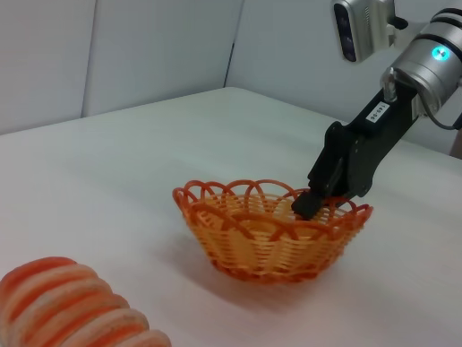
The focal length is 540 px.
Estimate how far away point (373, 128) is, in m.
0.39
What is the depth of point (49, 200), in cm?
44.3
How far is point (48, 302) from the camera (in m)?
0.27
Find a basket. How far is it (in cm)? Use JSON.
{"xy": [251, 235], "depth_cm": 34.7}
